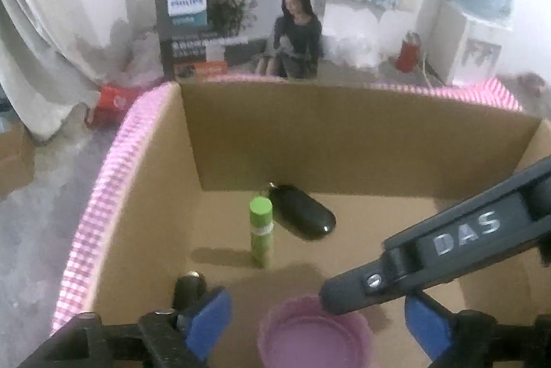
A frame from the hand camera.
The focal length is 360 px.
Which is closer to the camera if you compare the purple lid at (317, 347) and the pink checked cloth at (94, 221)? the purple lid
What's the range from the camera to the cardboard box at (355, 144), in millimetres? 281 millimetres
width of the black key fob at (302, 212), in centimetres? 3.3 centimetres
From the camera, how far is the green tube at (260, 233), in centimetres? 23.1 centimetres
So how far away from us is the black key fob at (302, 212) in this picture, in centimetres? 28.6 centimetres
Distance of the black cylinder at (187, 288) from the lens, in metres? 0.222 metres
